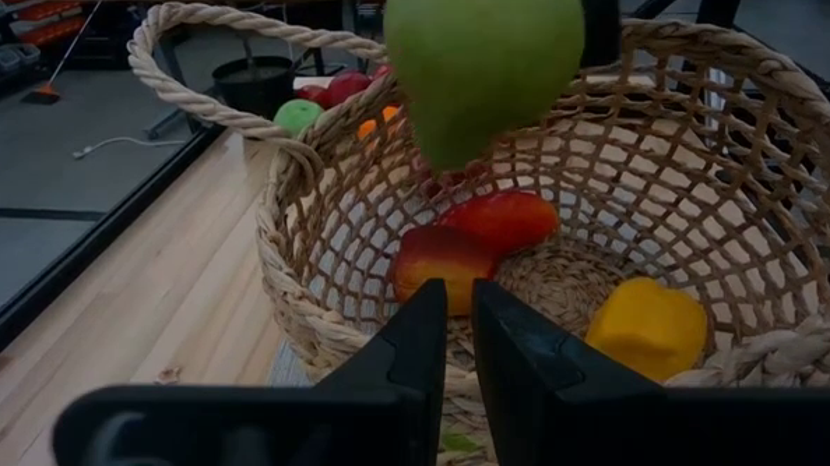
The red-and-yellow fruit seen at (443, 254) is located 19.9 cm from the end effector's fingertips.
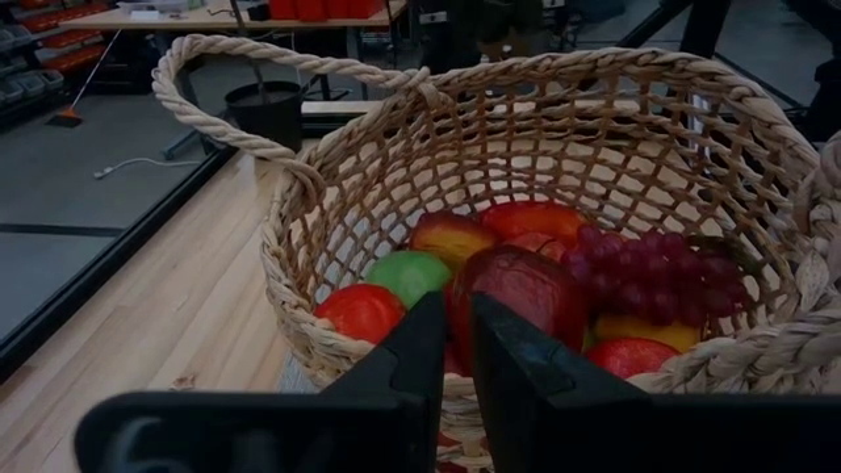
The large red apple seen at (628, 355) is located 15.5 cm from the end effector's fingertips.
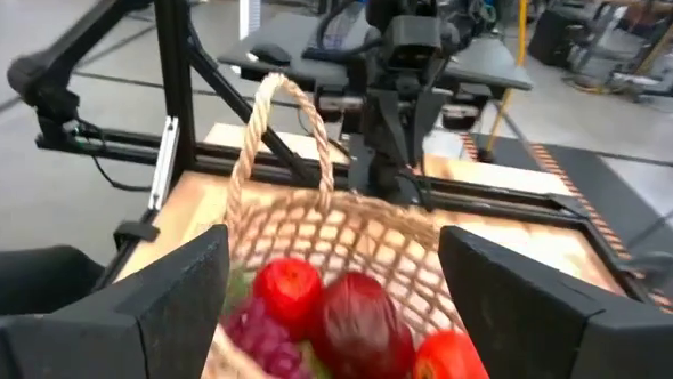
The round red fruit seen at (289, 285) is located 25.2 cm from the end effector's fingertips.
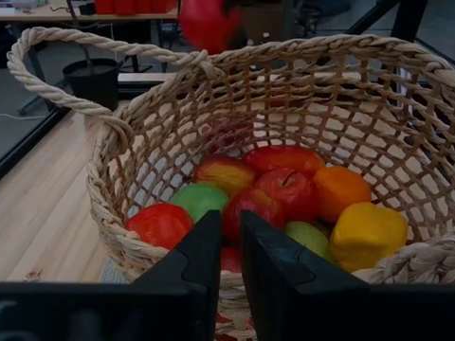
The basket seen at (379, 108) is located 27.1 cm from the end effector's fingertips.
